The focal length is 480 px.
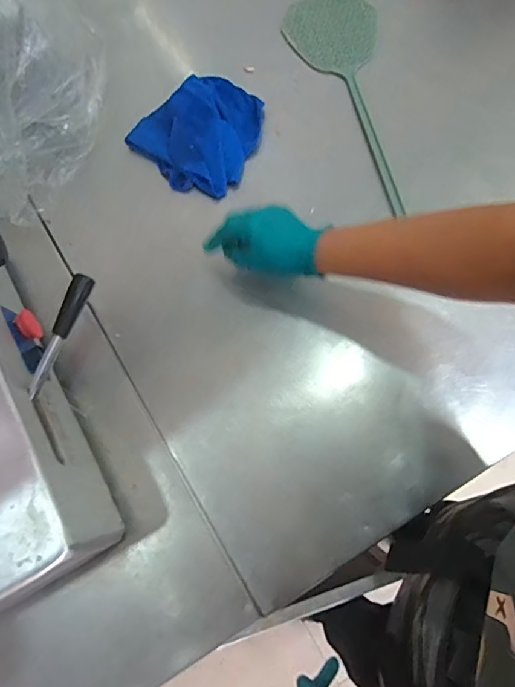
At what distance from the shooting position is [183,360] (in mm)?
639

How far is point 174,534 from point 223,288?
0.323 m

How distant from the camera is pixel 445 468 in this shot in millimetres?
600

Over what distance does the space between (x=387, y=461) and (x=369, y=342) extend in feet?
0.503

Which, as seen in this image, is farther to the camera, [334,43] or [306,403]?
[334,43]

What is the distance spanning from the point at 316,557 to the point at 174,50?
2.510ft

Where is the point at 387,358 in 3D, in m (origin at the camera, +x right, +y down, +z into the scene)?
(0.170, 0.019, 0.630)

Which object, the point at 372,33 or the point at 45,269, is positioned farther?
the point at 372,33

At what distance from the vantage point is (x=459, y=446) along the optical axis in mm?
607

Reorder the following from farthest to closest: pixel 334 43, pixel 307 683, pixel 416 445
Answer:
pixel 334 43 > pixel 416 445 > pixel 307 683

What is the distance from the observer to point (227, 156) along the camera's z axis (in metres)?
0.700

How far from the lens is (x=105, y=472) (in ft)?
2.001

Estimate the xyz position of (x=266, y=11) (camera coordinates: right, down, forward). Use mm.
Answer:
(14, -529, 768)

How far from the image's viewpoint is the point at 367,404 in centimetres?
62.4

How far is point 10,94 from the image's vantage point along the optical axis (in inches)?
24.84

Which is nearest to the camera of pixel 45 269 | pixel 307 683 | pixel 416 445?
pixel 307 683

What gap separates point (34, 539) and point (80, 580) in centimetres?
17.5

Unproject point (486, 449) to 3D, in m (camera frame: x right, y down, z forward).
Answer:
(0.288, 0.133, 0.603)

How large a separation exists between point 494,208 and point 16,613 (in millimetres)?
674

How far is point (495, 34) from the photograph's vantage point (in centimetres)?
78.9

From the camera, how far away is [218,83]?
0.733 m

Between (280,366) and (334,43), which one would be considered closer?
(280,366)

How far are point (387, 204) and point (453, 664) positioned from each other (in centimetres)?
54.1
